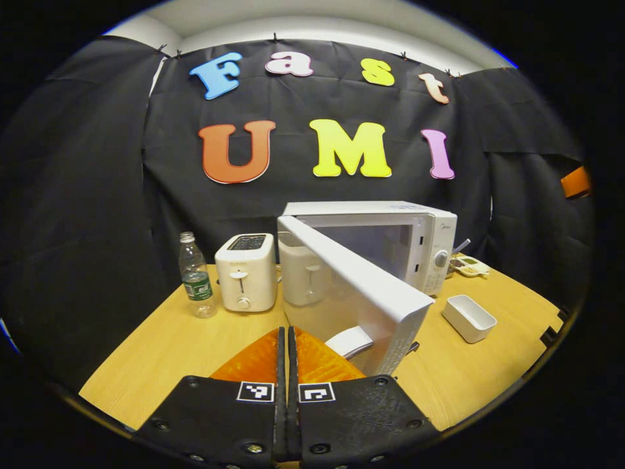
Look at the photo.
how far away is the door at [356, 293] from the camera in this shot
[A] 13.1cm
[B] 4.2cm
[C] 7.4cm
[A]
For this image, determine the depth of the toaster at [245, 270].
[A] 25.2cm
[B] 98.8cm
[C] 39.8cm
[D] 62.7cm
[C]
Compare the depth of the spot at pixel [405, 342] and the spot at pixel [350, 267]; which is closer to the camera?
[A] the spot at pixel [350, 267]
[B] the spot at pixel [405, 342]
[B]
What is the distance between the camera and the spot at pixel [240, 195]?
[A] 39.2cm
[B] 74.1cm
[B]
